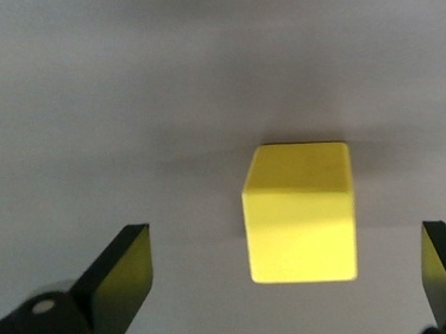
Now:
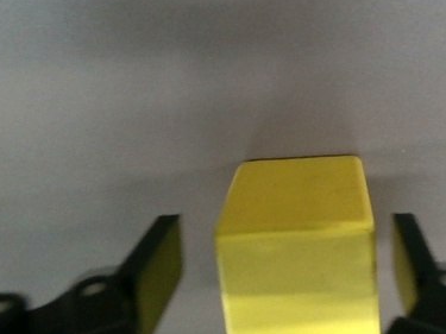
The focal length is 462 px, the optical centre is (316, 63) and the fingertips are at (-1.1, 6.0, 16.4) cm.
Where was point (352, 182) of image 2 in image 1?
[339, 161]
